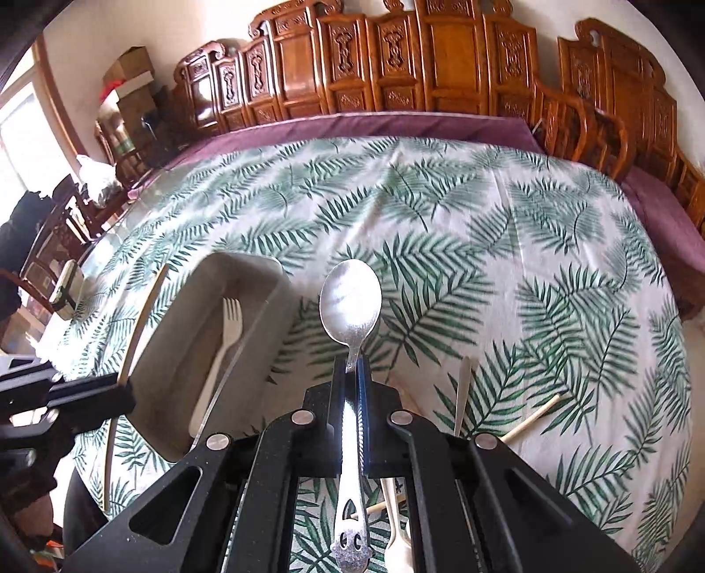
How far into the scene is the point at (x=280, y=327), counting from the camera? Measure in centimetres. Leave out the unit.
24.4
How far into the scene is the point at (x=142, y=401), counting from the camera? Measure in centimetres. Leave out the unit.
20.6
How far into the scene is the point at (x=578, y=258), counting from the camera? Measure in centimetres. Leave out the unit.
24.7
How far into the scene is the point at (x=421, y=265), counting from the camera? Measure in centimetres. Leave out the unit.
28.2
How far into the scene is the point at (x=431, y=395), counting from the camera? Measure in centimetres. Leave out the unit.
20.3
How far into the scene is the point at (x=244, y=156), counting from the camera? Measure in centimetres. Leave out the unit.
58.9
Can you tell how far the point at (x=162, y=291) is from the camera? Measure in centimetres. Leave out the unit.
34.2
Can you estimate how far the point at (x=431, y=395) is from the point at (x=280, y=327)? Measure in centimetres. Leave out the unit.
14.5
